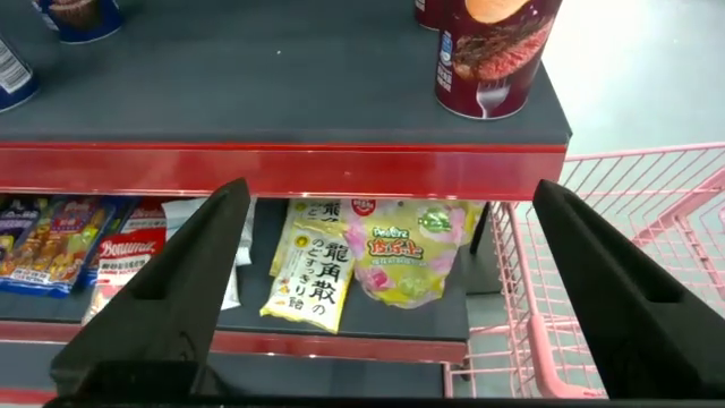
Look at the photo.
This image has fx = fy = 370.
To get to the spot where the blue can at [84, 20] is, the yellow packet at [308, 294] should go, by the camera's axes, 17.6cm to the left, 31.8cm up and 25.4cm back.
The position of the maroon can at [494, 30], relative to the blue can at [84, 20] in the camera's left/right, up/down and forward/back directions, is 33.3cm to the right, 7.5cm down and 14.3cm back.
